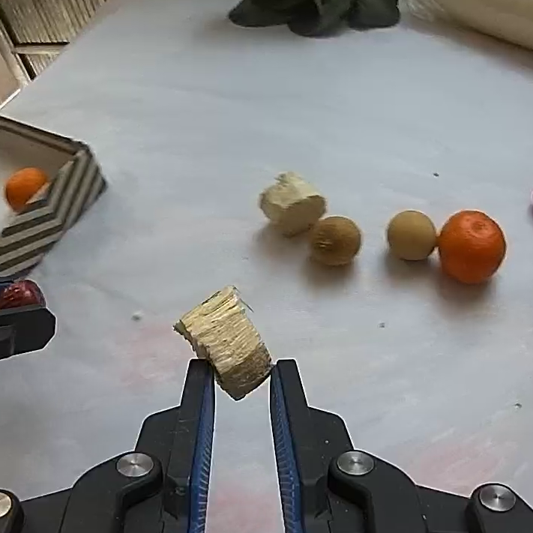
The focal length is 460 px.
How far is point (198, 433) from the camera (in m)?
0.090
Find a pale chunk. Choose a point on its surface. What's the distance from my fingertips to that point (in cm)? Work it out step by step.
Where the fingertips would meet: pixel (235, 384), depth ≈ 12.9 cm
Pale chunk: pixel (226, 341), depth ≈ 11.5 cm
Forward = object depth − fingertip depth = 11.5 − 12.9 = -1.4 cm
Right of the fingertips ≈ -0.3 cm
Down from the fingertips ≈ -1.5 cm
Distance = √(forward² + right² + down²) = √((-1.4)² + (-0.3)² + (-1.5)²) = 2.1 cm
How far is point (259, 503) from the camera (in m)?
0.165
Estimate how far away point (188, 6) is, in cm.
44.7
